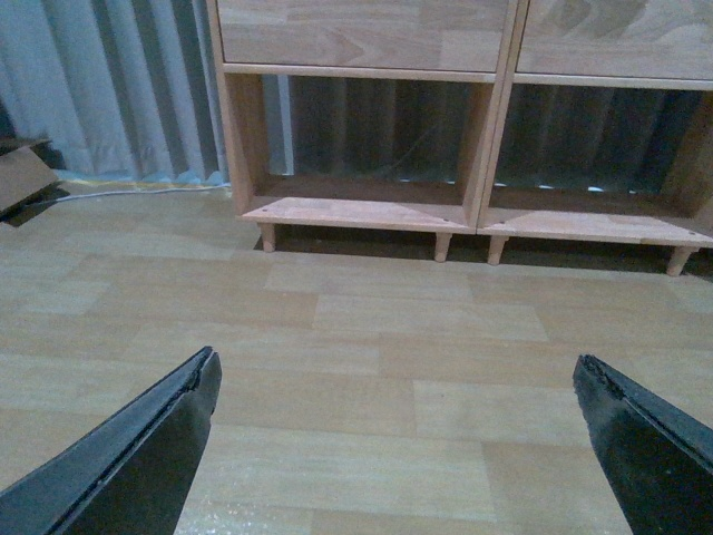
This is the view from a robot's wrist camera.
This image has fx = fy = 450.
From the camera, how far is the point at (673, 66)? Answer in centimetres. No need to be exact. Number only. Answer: 88
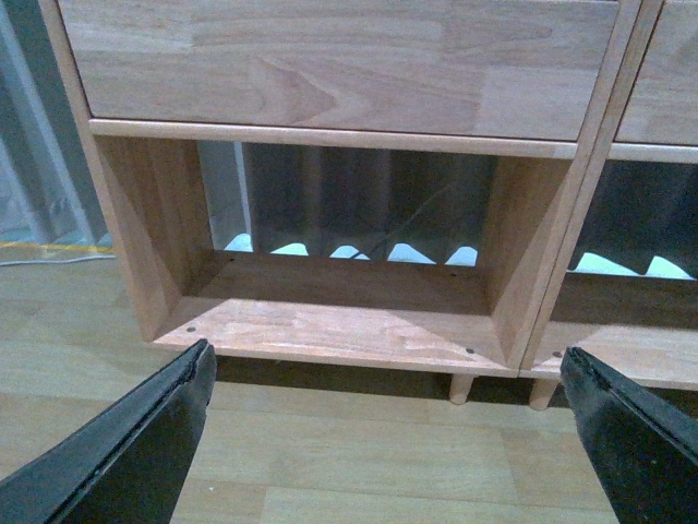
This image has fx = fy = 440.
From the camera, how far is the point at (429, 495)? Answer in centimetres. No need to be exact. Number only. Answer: 62
